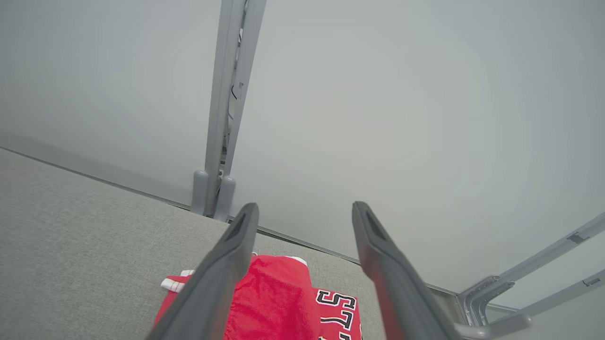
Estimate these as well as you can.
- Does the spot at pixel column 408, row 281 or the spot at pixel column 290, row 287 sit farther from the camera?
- the spot at pixel column 290, row 287
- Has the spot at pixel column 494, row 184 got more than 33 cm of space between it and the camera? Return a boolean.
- true
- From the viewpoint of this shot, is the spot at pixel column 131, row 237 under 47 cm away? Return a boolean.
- true
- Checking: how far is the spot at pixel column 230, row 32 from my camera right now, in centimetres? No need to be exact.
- about 45 cm
